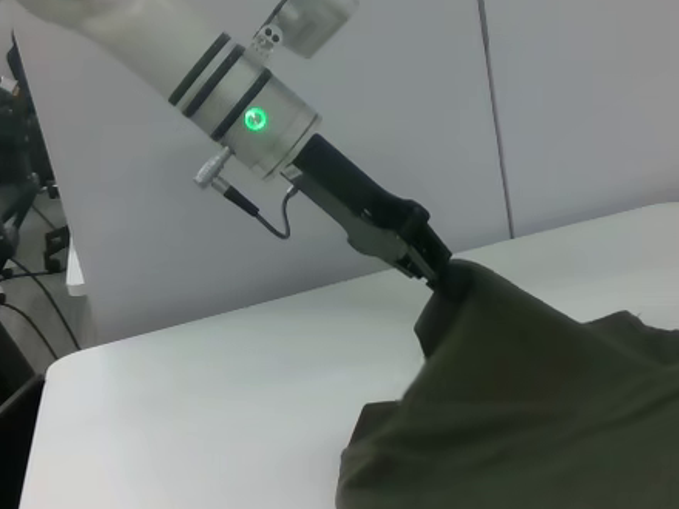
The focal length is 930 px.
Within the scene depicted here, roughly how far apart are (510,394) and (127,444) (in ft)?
0.819

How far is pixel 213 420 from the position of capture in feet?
2.051

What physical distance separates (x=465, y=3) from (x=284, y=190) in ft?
0.751

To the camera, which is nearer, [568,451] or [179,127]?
[568,451]

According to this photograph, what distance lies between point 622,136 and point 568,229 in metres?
0.103

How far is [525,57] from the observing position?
0.853 m

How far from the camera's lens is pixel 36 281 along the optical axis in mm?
1888

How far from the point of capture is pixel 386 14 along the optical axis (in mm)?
815

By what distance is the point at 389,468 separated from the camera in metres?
0.503

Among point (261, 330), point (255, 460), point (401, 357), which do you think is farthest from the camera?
point (261, 330)

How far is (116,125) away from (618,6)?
0.461 meters

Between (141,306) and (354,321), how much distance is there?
20.5cm

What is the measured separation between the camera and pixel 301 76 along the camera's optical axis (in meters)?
0.815

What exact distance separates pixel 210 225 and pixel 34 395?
0.206 metres

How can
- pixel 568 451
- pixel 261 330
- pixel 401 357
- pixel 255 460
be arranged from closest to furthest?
pixel 568 451 → pixel 255 460 → pixel 401 357 → pixel 261 330

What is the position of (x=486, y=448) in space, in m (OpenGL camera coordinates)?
(0.079, -0.104, -0.509)

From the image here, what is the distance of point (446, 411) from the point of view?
553mm

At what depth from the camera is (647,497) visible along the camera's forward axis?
44.9cm

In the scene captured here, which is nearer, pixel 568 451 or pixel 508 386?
pixel 568 451

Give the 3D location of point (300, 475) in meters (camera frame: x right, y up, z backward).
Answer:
(-0.023, -0.126, -0.536)

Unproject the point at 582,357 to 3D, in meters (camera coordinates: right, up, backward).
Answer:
(0.148, -0.063, -0.581)

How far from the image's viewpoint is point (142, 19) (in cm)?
54.5

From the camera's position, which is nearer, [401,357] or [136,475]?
[136,475]
